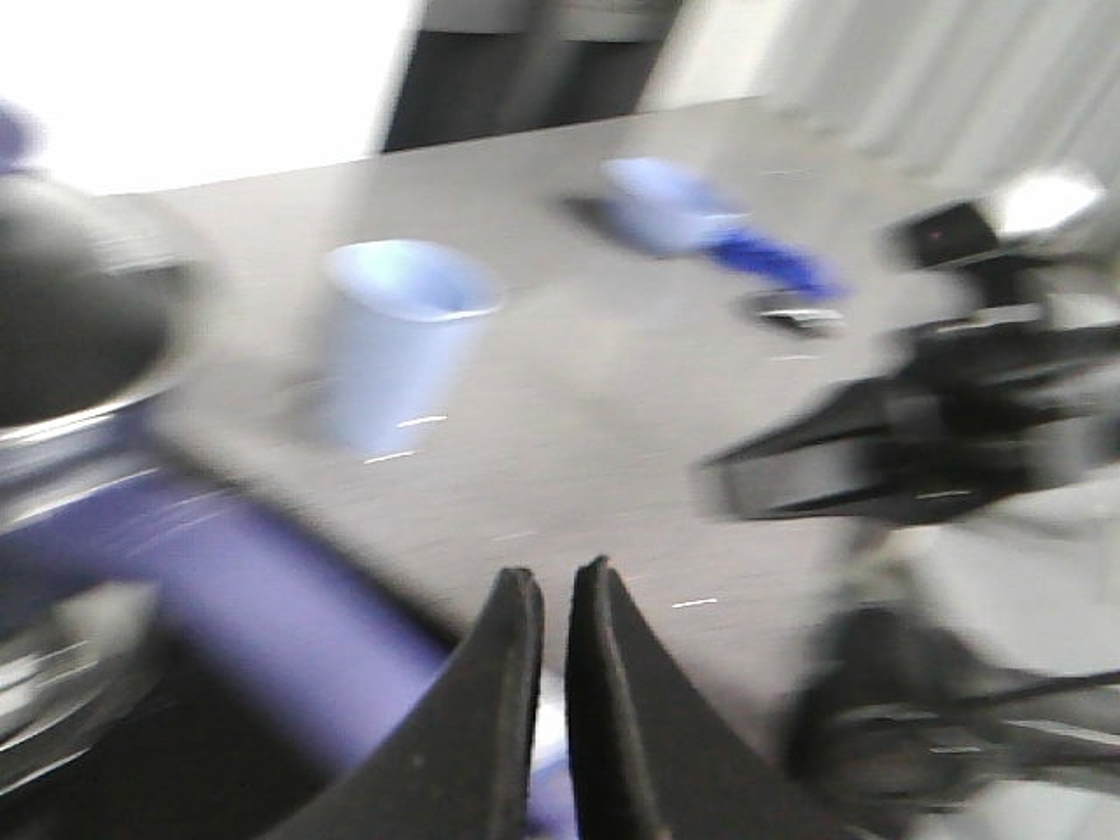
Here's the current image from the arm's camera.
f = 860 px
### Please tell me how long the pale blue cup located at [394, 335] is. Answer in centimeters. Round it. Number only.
13

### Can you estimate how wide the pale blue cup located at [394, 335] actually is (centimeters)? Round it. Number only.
8

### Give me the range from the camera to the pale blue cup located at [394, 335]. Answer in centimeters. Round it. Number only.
46

